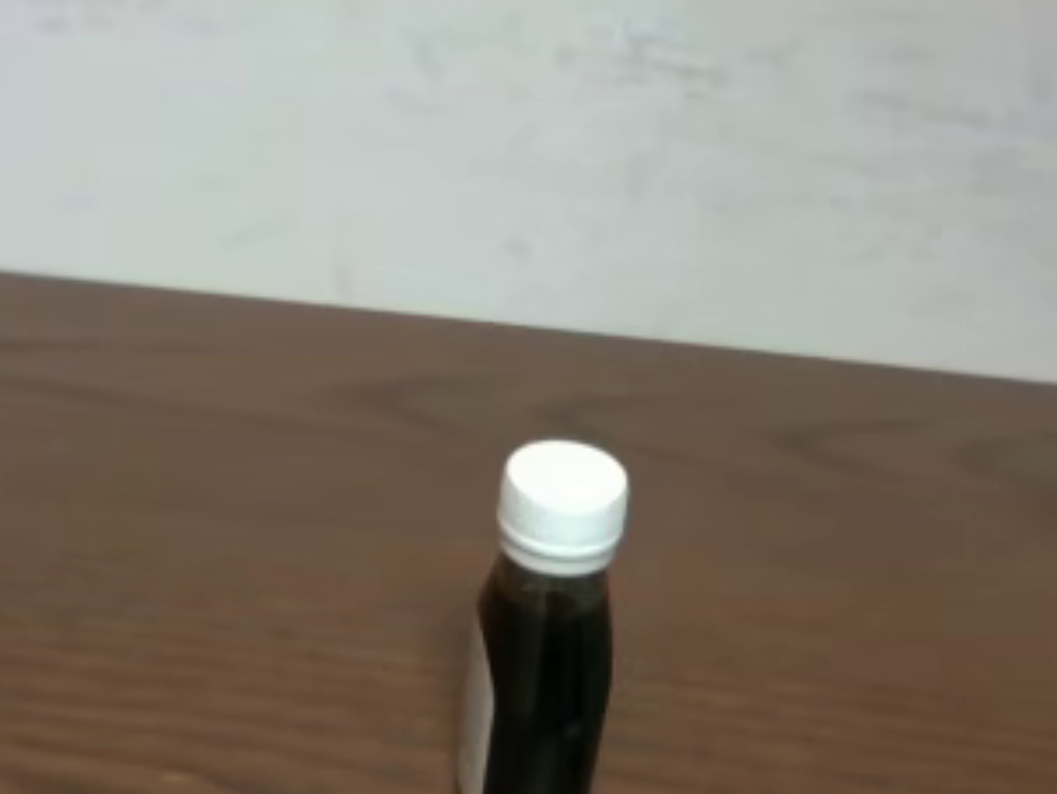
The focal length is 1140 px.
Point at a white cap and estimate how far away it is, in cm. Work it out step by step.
Position in the image: (561, 505)
Opposite edges: (561, 442), (561, 575)
Apparent span = 575 - 442 = 133 px
Actual span ≈ 3.2 cm
Depth = focal length · actual span / apparent span = 1140 · 3.2 / 133 = 27.4 cm
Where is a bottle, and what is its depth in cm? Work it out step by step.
Position in the image: (540, 662)
Opposite edges: (470, 645), (610, 659)
Apparent span = √((610 - 470)² + (659 - 645)²) = 141 px
Actual span ≈ 3.5 cm
Depth = focal length · actual span / apparent span = 1140 · 3.5 / 141 = 28.3 cm
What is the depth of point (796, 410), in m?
0.578
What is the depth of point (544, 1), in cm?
53.5
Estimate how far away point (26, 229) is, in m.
0.579
